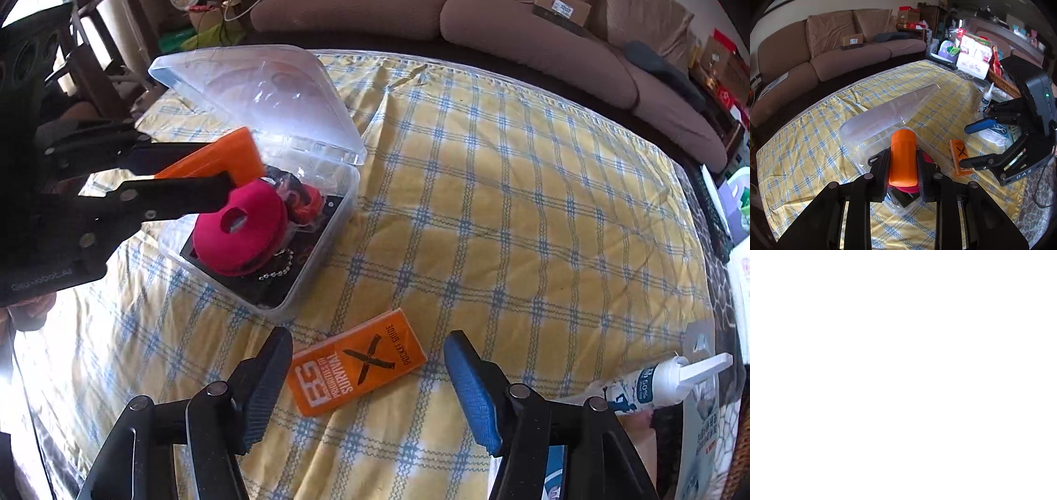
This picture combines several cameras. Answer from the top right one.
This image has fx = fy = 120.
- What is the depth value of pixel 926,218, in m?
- Maybe 0.117m.
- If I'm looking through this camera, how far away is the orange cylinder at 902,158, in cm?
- It's roughly 10.6cm from the lens.
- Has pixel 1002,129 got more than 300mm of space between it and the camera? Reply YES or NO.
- NO
